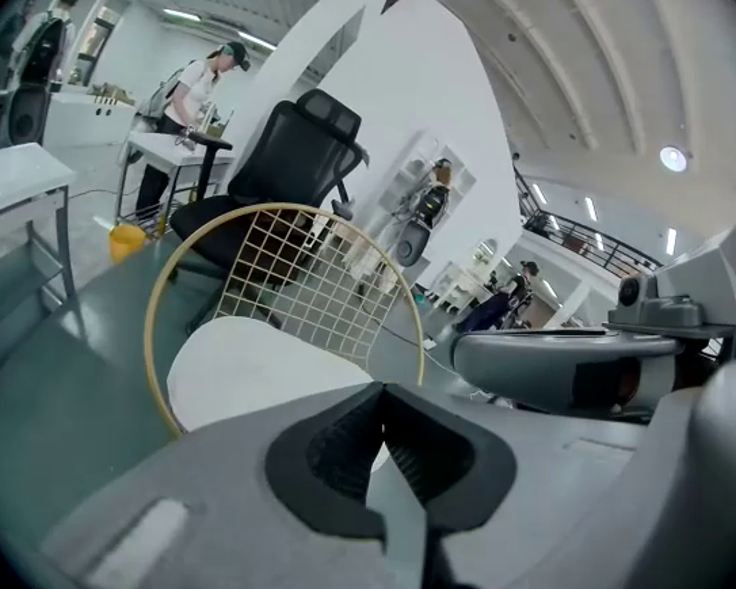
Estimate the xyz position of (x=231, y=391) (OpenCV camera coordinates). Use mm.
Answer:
(-219, 156, 282)

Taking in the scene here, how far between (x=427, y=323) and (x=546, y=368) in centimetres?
244.6

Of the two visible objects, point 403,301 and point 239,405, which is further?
point 403,301

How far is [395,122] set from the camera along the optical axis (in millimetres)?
1973

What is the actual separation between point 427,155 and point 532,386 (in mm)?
2736

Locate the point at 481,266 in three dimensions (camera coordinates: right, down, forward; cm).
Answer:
(190.7, -45.8, 313.5)

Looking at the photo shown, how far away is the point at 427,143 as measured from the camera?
79.97 inches

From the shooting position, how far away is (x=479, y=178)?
2.401 metres

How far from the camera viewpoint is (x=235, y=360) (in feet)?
1.078

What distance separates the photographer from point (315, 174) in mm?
915

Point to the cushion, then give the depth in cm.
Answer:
(258, 368), 34.8 cm

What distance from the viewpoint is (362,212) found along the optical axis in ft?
8.207

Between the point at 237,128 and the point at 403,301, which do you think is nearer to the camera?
the point at 237,128

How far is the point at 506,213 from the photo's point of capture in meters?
2.822

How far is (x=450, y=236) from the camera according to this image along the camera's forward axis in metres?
2.822

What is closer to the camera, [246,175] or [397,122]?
[246,175]

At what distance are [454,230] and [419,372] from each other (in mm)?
2822

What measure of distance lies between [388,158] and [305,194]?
1789 millimetres
